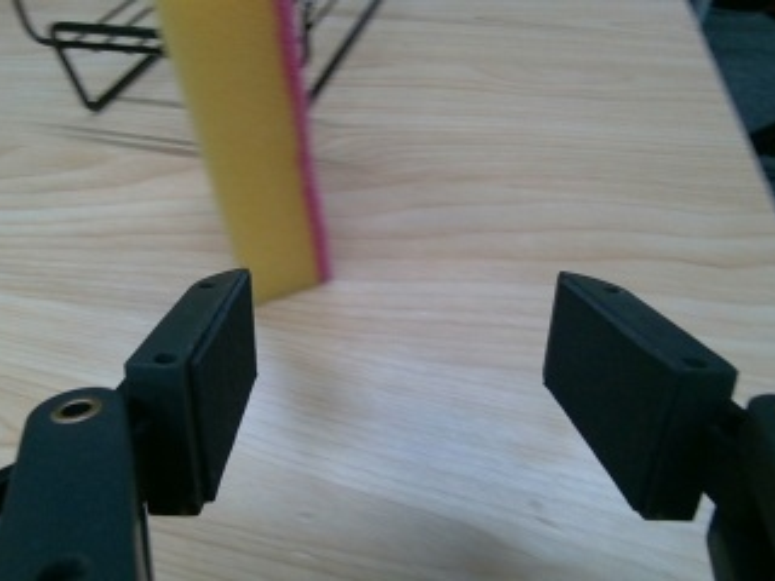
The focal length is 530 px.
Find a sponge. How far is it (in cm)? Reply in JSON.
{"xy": [228, 37], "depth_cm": 11.4}
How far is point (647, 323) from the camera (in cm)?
8.0
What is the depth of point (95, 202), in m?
0.220
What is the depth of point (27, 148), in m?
0.250
